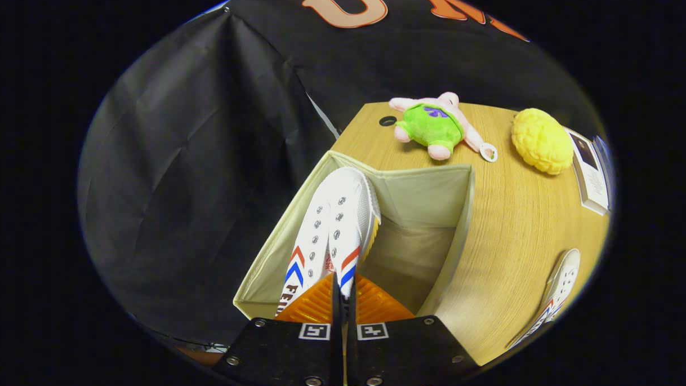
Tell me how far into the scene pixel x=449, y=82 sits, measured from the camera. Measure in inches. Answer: Measured from the camera, pixel x=449, y=82 is 16.1 inches away.
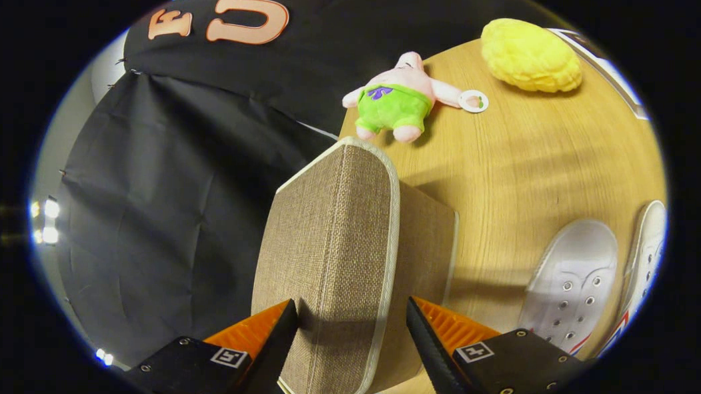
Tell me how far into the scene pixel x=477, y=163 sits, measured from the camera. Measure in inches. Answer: Measured from the camera, pixel x=477, y=163 is 9.6 inches away.
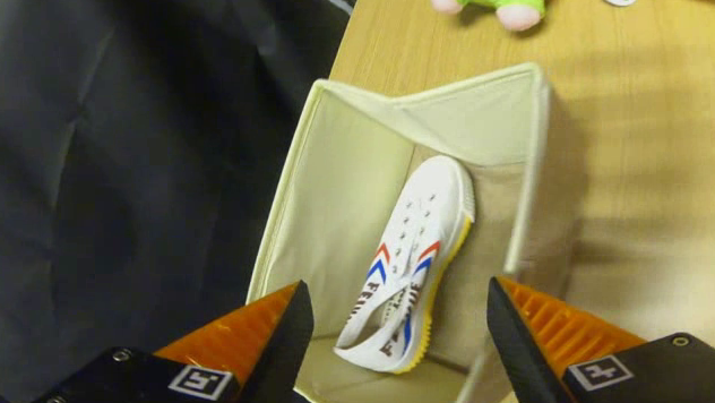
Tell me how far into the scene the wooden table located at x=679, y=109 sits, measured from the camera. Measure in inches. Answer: Measured from the camera, the wooden table located at x=679, y=109 is 9.2 inches away.
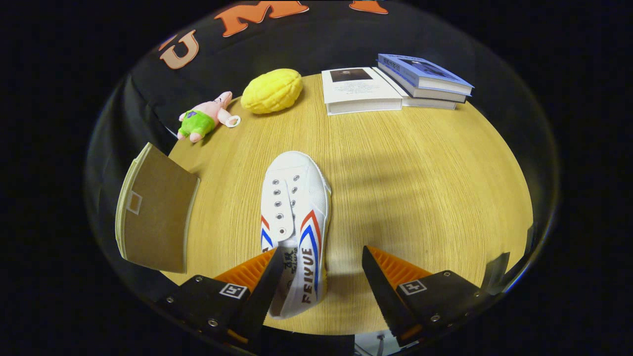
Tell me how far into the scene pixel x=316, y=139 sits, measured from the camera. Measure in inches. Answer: Measured from the camera, pixel x=316, y=139 is 11.0 inches away.
